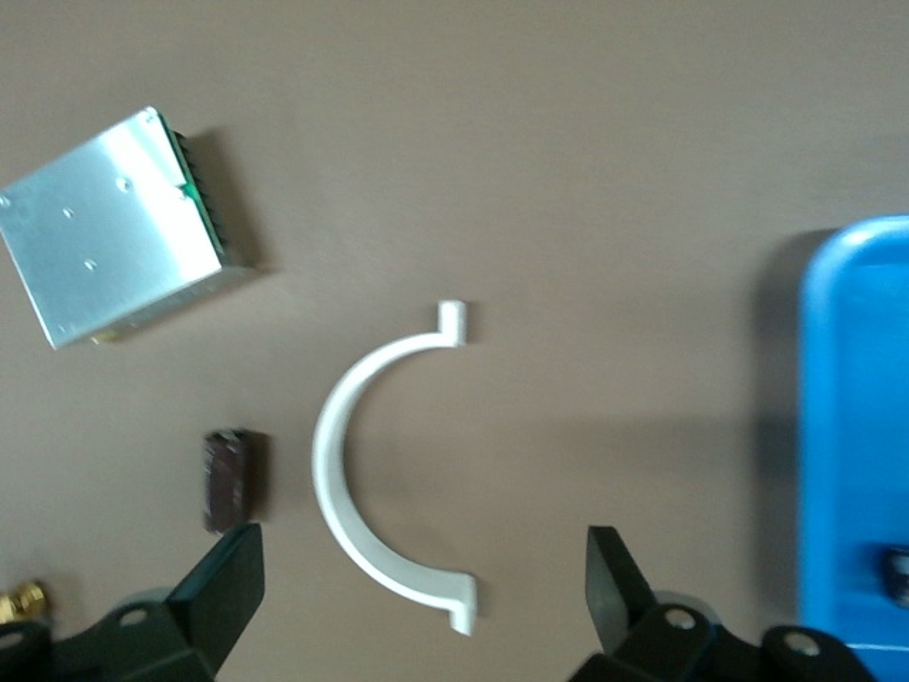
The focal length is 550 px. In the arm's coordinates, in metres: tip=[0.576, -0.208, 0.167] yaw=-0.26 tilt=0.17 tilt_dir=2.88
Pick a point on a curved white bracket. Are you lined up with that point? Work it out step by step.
Curved white bracket: pixel (449, 590)
Going straight down, the gripper lands at: (490, 423)
Gap right in the image ≈ -0.025 m
Gap up in the image ≈ -0.102 m
Image right, in the arm's axes = (cos(yaw), sin(yaw)) = (cos(-0.26), sin(-0.26)) = (0.966, -0.257)
Image up, in the arm's axes = (-sin(yaw), cos(yaw)) = (0.257, 0.966)
Move = gap right * image right + gap up * image up = -0.025 * (0.966, -0.257) + (-0.102) * (0.257, 0.966) = (-0.050, -0.092) m
Target = tip + move = (0.576, -0.208) + (-0.050, -0.092) = (0.526, -0.300) m
Length of the move = sqrt((-0.050)^2 + (-0.092)^2) = 0.105 m
Lined up (within 0.02 m)? 0.105 >= 0.02, so no
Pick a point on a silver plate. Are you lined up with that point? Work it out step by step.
Silver plate: pixel (108, 228)
Going straight down, the gripper lands at: (490, 423)
Gap right in the image ≈ -0.221 m
Gap up in the image ≈ 0.121 m
Image right, in the arm's axes = (cos(yaw), sin(yaw)) = (cos(-0.26), sin(-0.26)) = (0.966, -0.257)
Image up, in the arm's axes = (-sin(yaw), cos(yaw)) = (0.257, 0.966)
Move = gap right * image right + gap up * image up = -0.221 * (0.966, -0.257) + 0.121 * (0.257, 0.966) = (-0.182, 0.174) m
Target = tip + move = (0.576, -0.208) + (-0.182, 0.174) = (0.394, -0.034) m
Length of the move = sqrt((-0.182)^2 + 0.174^2) = 0.252 m
Lined up (within 0.02 m)? 0.252 >= 0.02, so no
